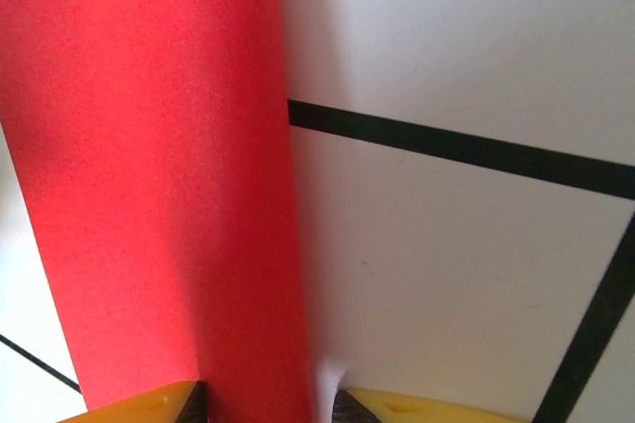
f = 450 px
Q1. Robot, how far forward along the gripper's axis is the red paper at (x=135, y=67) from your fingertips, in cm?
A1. about 1.3 centimetres

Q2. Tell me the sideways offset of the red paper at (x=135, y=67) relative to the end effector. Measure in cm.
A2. 2.5 centimetres left

